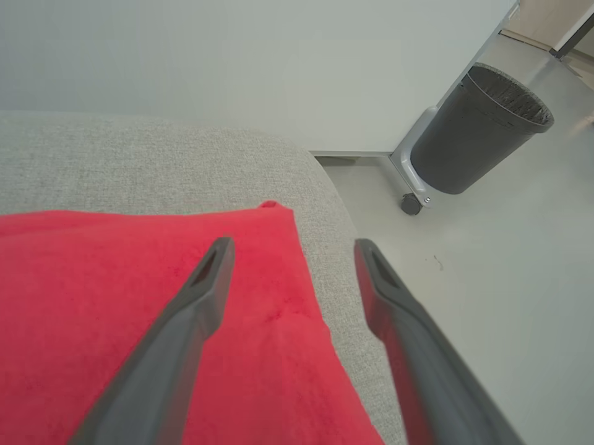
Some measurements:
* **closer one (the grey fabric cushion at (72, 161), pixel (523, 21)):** The grey fabric cushion at (72, 161).
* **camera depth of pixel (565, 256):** 41 in.
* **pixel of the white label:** Not in the image.
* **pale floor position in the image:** (535, 297)
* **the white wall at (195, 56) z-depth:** 19 in.
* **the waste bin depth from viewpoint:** 33 in.
